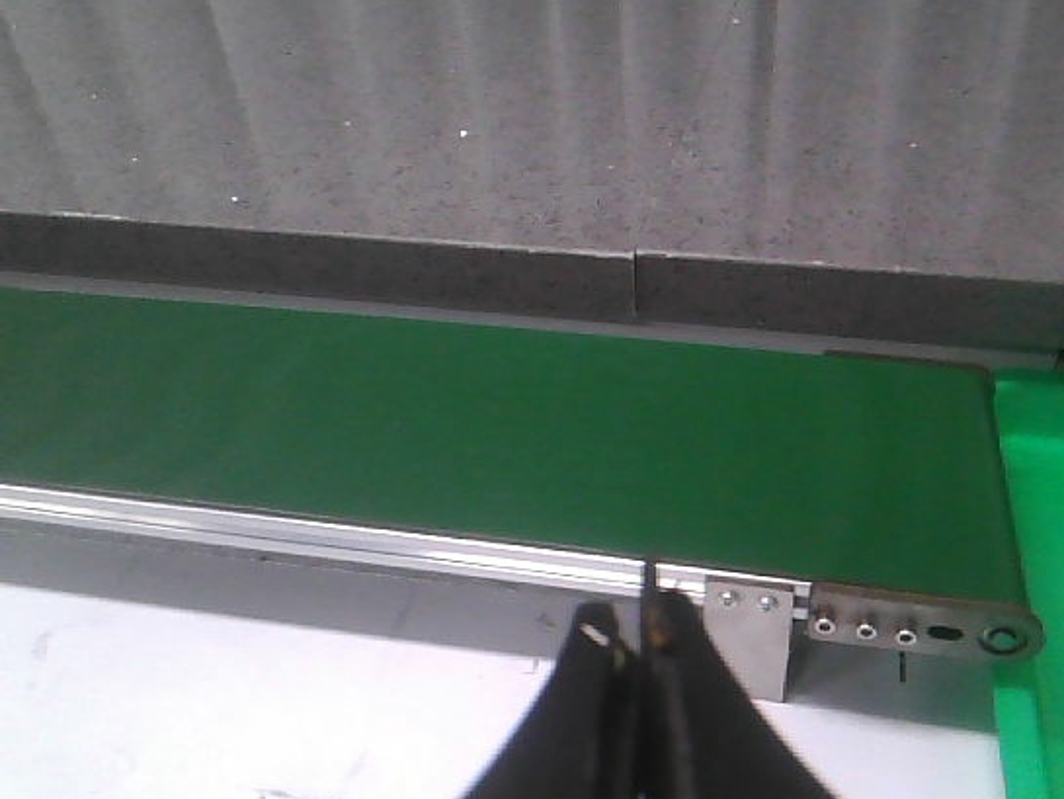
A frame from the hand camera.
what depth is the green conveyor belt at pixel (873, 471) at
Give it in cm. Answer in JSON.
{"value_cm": 40.2}
